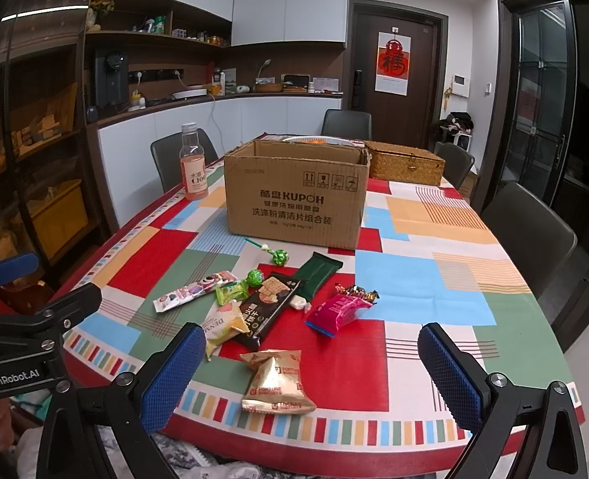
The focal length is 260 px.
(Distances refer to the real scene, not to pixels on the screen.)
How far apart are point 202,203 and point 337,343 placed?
47.0cm

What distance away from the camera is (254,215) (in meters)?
0.435

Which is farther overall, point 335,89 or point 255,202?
point 335,89

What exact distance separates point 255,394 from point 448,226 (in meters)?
0.537

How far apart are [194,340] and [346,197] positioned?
0.323 metres

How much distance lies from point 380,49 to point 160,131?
7.134ft

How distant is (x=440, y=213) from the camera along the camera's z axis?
1.876 feet

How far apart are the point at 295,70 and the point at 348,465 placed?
2648 mm

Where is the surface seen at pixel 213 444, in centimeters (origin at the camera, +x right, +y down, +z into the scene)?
(-7.9, 18.7, 17.4)

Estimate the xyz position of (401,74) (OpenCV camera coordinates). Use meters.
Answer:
(1.041, -1.676, 2.043)

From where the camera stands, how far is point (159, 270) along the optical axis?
0.386 meters

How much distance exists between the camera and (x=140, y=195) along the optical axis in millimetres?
1137

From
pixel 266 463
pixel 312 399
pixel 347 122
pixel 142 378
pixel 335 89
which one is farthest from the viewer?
pixel 335 89

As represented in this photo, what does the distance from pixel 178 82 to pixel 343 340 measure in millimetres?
2250

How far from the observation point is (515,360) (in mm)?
219

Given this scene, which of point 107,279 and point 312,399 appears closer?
point 312,399

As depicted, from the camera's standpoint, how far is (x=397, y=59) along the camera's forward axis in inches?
77.54

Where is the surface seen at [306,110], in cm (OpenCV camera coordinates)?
(9.2, -111.9, 204.2)

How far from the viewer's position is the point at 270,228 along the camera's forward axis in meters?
0.443

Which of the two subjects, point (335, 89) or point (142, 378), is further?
point (335, 89)

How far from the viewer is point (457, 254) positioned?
42.6 cm

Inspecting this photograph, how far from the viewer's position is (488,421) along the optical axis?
0.041 m

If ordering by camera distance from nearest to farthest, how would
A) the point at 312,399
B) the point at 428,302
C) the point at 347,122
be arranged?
the point at 312,399
the point at 428,302
the point at 347,122
